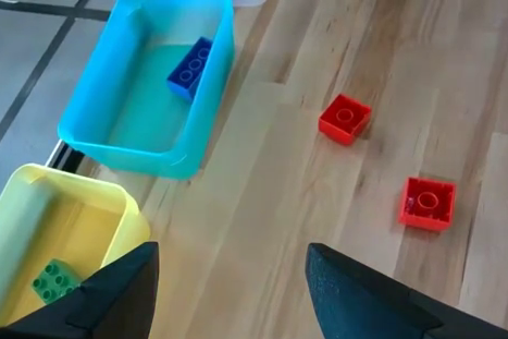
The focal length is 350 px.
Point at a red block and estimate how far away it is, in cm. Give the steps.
Pixel: (343, 120)
Opposite edges: (332, 137), (356, 101)
Size in the image = √((356 - 332)² + (137 - 101)²) = 43 px
Physical size ≈ 3.7 cm
Depth = focal length · physical size / size in the image = 350 · 3.7 / 43 = 30.1 cm
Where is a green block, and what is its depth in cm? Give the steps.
Pixel: (56, 282)
Opposite edges: (40, 297), (69, 268)
Size in the image = √((69 - 40)² + (297 - 268)²) = 41 px
Physical size ≈ 3.4 cm
Depth = focal length · physical size / size in the image = 350 · 3.4 / 41 = 29.0 cm
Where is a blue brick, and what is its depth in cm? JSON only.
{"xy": [184, 77], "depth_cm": 35.7}
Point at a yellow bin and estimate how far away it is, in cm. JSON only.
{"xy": [65, 217], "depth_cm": 35.7}
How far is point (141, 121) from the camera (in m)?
0.38
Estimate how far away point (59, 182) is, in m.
0.32
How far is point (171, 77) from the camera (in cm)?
35.4
